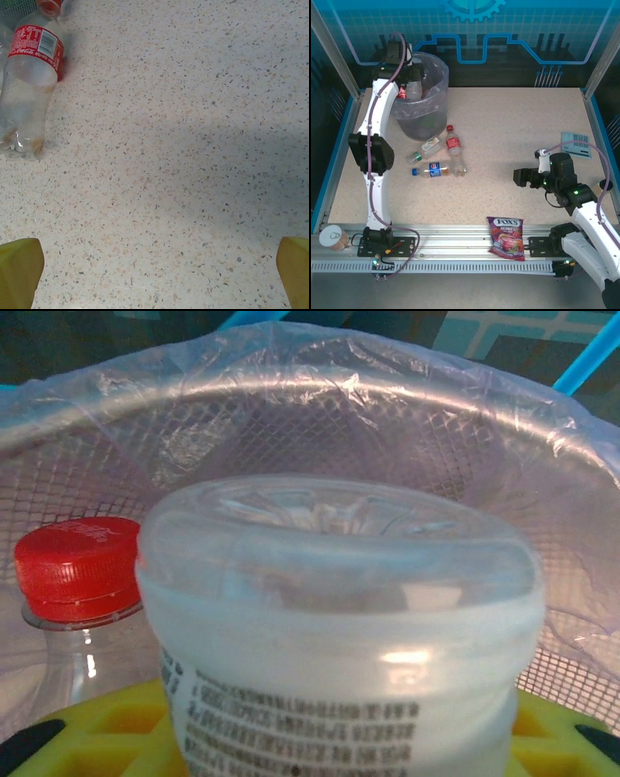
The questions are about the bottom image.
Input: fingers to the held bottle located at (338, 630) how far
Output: The fingertips are 4.4cm from the held bottle located at (338, 630).
